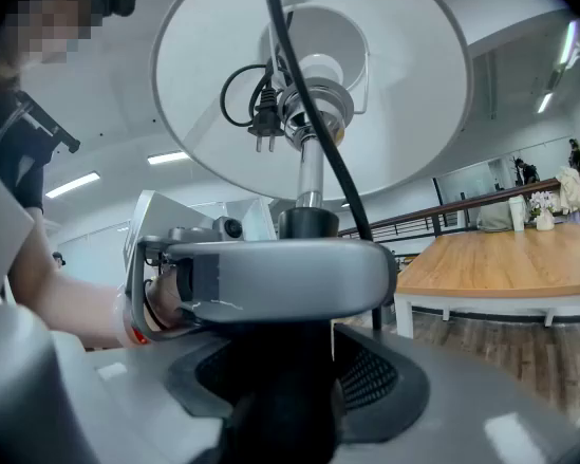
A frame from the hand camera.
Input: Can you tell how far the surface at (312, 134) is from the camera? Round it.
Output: I'd estimate 4 in.
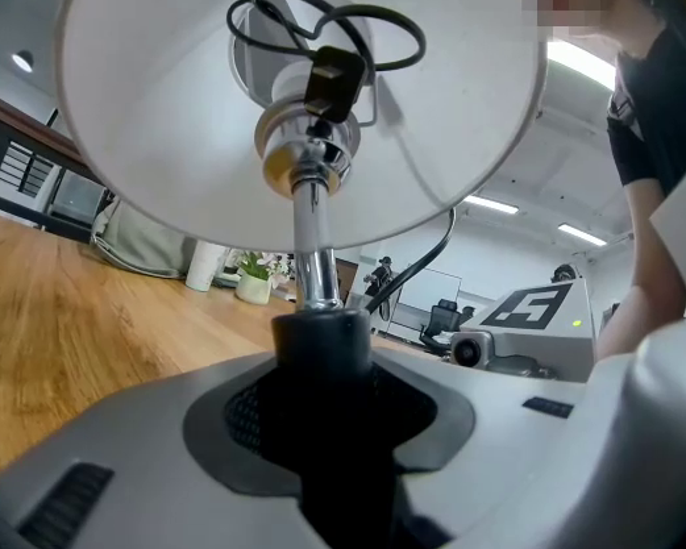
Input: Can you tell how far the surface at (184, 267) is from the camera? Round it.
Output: I'd estimate 18 in.
